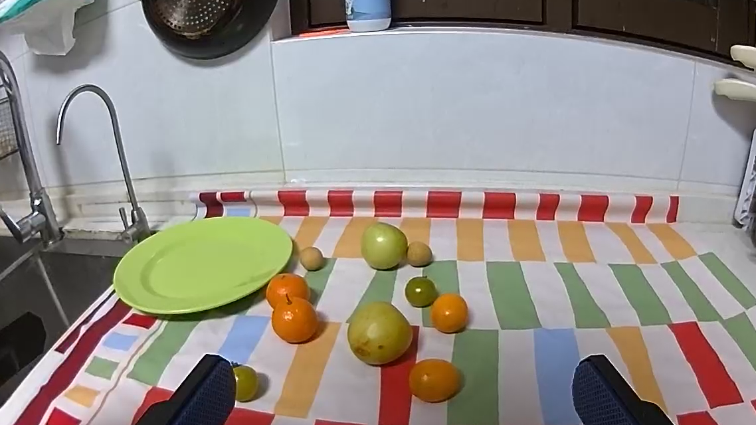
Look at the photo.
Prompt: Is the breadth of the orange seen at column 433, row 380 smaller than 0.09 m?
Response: yes

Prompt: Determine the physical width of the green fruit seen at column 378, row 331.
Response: About 0.048 m, judging by the image.

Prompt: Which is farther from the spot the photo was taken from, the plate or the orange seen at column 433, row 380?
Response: The plate.

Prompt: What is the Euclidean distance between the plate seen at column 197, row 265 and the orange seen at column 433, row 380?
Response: It comes to 0.319 m.

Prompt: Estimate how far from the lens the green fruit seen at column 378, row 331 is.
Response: Depth: 0.293 m.

